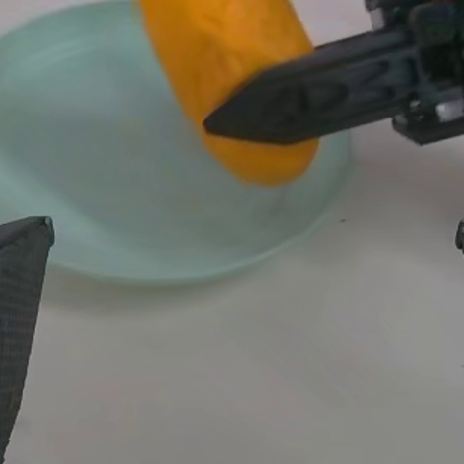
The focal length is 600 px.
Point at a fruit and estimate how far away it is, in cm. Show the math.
Pixel: (225, 40)
Opposite edges: (165, 75), (296, 13)
Span in the image = √((296 - 165)² + (75 - 13)²) = 145 px
True span ≈ 5.3 cm
Depth = focal length × true span / span in the image = 600 × 5.3 / 145 = 21.9 cm
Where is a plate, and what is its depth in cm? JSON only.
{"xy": [53, 162], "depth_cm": 26.6}
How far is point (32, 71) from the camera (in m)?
0.30
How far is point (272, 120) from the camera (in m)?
0.20
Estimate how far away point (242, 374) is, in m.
0.21
